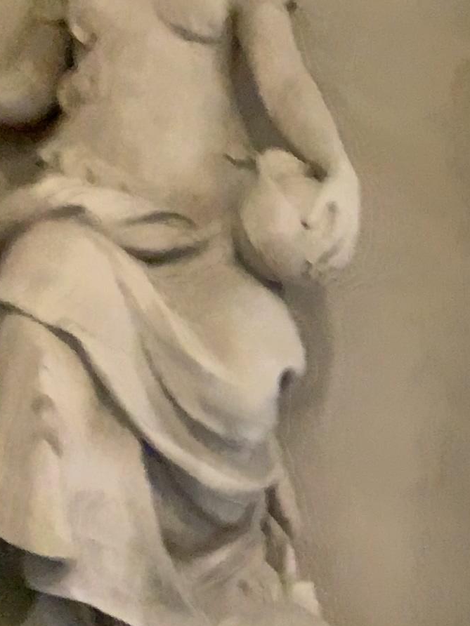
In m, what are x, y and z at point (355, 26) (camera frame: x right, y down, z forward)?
(0.47, -1.13, 4.40)

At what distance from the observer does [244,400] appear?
319 centimetres

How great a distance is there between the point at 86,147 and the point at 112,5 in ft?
1.59

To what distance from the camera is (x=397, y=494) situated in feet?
13.8

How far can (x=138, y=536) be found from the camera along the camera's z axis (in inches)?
126

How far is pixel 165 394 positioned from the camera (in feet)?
10.5

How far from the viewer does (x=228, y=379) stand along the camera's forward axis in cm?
317

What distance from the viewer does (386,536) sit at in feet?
13.8

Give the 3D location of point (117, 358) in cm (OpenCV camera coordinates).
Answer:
(-31, 12, 306)

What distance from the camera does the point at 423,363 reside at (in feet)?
13.7

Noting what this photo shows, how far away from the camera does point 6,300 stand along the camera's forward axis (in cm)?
305

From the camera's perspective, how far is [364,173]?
434 cm

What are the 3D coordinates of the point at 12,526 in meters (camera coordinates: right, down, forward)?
(-0.57, 0.55, 2.94)
